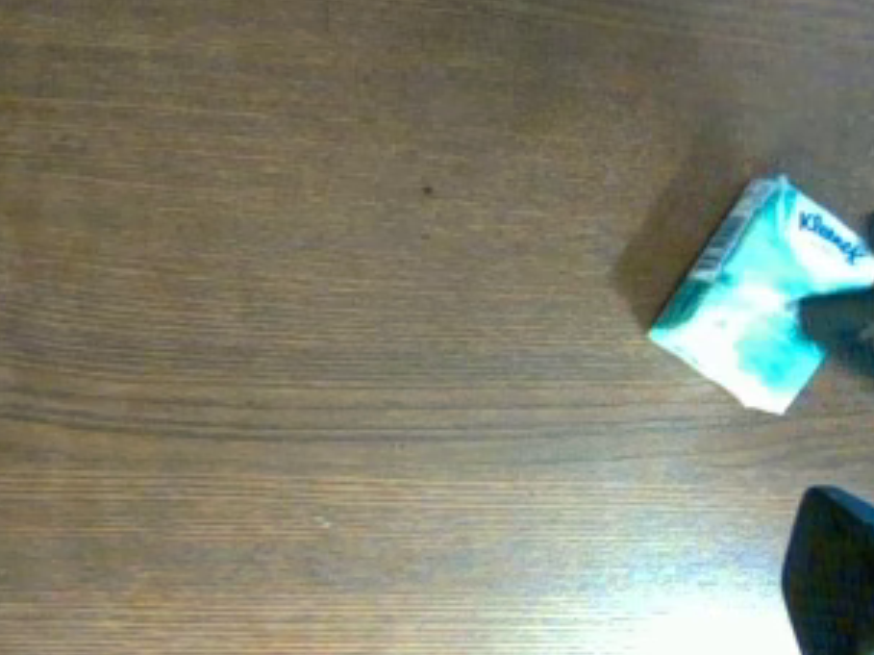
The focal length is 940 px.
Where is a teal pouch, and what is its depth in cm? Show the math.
Position in the image: (780, 255)
Endpoints: (712, 378), (826, 215)
Apparent size = sqrt((826 - 712)**2 + (378 - 215)**2) = 199 px
Actual size ~ 7.4 cm
Distance = focal length * actual size / apparent size = 940 * 7.4 / 199 = 35.0 cm
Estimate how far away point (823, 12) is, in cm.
38.0
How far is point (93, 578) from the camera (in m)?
0.333
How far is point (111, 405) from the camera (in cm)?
33.5
